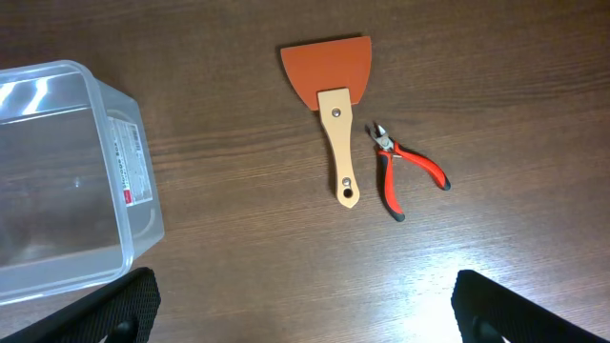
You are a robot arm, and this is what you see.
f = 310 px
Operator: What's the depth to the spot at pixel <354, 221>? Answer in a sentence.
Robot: The distance between the lens and the spot at pixel <354, 221> is 35.7 cm.
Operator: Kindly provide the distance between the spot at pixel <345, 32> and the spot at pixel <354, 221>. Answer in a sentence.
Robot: The distance separating the spot at pixel <345, 32> and the spot at pixel <354, 221> is roughly 21.6 cm.
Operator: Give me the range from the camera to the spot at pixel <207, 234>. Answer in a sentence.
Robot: The range from the camera to the spot at pixel <207, 234> is 35.4 cm.
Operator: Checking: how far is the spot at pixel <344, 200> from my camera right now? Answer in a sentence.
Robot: Looking through the camera, the spot at pixel <344, 200> is about 34.1 cm away.
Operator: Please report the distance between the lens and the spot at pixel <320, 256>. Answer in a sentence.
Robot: Relative to the camera, the spot at pixel <320, 256> sits at a depth of 35.7 cm.
